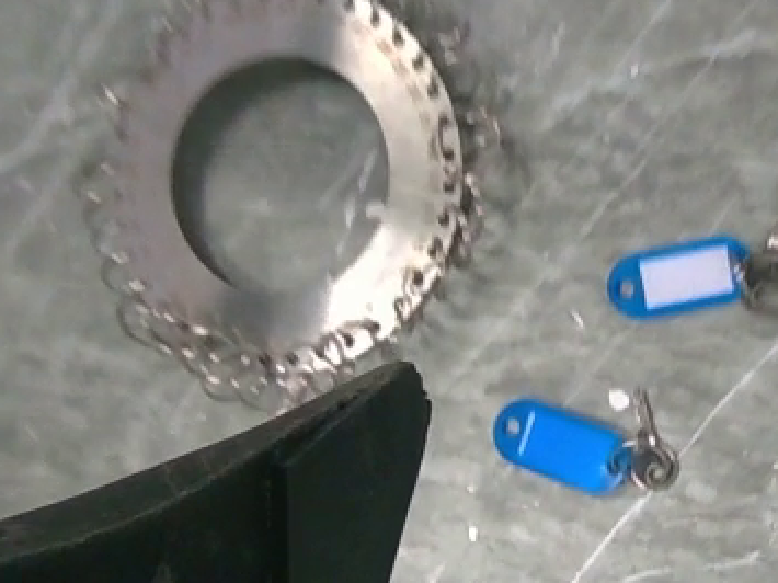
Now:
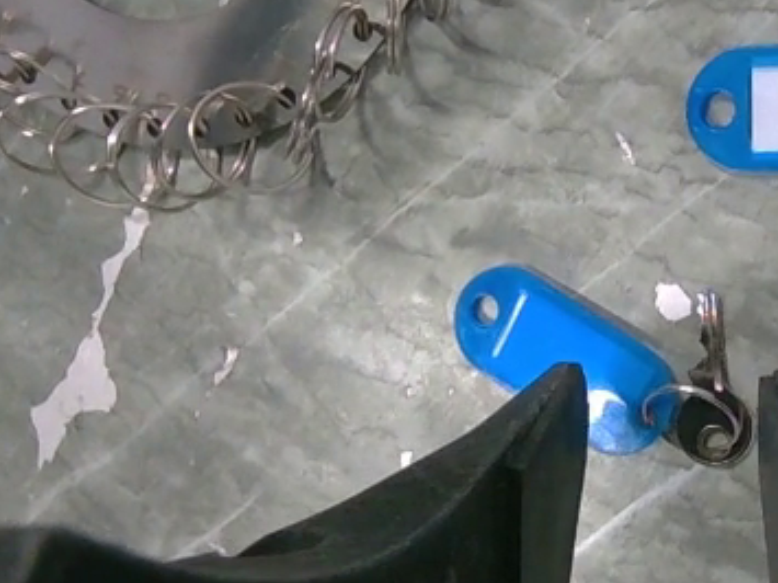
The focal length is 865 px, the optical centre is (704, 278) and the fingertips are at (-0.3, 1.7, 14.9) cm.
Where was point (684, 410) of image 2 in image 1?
[635, 459]
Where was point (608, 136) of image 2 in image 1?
[567, 315]
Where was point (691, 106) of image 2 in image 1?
[610, 290]
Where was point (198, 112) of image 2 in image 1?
[320, 345]
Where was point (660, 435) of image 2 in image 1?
[624, 477]
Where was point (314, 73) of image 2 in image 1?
[393, 308]
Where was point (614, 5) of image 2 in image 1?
[559, 243]
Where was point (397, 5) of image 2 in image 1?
[438, 263]
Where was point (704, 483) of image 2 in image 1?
[655, 502]
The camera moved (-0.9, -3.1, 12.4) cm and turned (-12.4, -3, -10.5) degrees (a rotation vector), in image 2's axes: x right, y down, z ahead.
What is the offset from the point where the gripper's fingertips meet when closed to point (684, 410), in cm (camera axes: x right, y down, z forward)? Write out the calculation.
Match in image 1: (635, 459)
Lens distortion: small
With the camera's turn undone = (635, 459) rotated by (12.4, 3, 10.5) degrees = (667, 259)
Shift in y = 259 - 410 = -151 px
Pixels from centre = 259 - 278 = -19 px
Depth = (focal length * move down - pixels from centre * move ahead) / shift = (865 * (-3.1) - (-19) * 12.4) / (-151) = (-2681.5 - (-235.6)) / (-151) = -2445.9 / (-151) = 16.2 cm
Right of the camera = (x - centre x) * depth / focal length = (684 - 704) * 16.2 / 865 = -0.4 cm
Down from the camera = (y - centre y) * depth / focal length = (410 - 278) * 16.2 / 865 = 2.5 cm
From the fingertips = (right, down, depth) - fingertips = (-0.4, 2.5, 16.2) - (-0.3, 1.7, 14.9) = (-0.1, 0.8, 1.3) cm
Is that point where the fingertips would close? maybe
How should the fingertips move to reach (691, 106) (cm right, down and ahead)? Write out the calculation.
Match in image 1: (610, 290)
Lens distortion: small, but the parallax is too slight for a reliable depth
Estimated depth ≈ 15.6 cm
Right of the camera = (x - centre x) * depth / focal length = (691 - 704) * 15.6 / 865 = -0.2 cm
Down from the camera = (y - centre y) * depth / focal length = (106 - 278) * 15.6 / 865 = -3.1 cm
From the fingertips = (right, down, depth) - fingertips = (-0.2, -3.1, 15.6) - (-0.3, 1.7, 14.9) = (0.1, -4.8, 0.7) cm
Is that point where the fingertips would close? no
